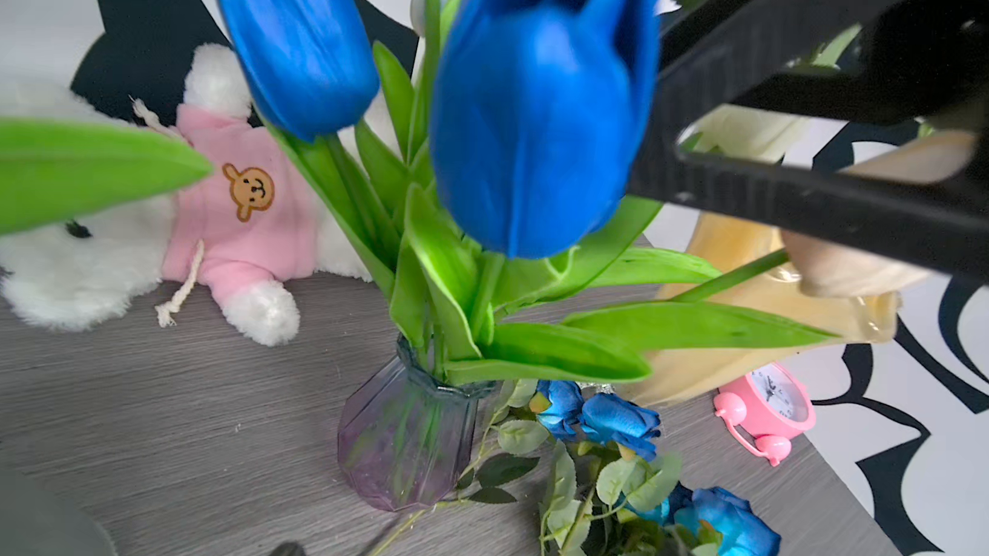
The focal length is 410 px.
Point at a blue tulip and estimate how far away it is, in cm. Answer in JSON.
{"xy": [298, 28], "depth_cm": 9.0}
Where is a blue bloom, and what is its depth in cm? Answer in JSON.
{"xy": [616, 421], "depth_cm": 32.2}
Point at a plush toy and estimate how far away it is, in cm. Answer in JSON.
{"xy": [245, 232], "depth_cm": 30.7}
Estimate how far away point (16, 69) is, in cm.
27.8
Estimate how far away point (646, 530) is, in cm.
31.4
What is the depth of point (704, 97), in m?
0.070
